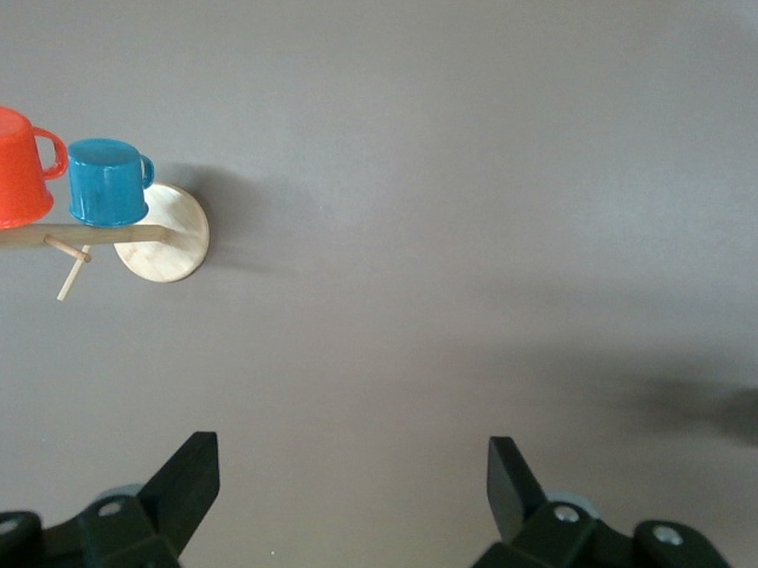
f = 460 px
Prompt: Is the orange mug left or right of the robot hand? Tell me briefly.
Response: Left, as far as I can tell.

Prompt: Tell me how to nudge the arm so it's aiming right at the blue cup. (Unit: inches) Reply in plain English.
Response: 10.2 inches to the left and 5.8 inches up in the gripper's own frame.

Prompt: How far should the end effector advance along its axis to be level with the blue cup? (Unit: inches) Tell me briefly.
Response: 11.9 inches.

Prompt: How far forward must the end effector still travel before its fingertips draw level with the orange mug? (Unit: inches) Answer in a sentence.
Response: It's 7.5 inches.

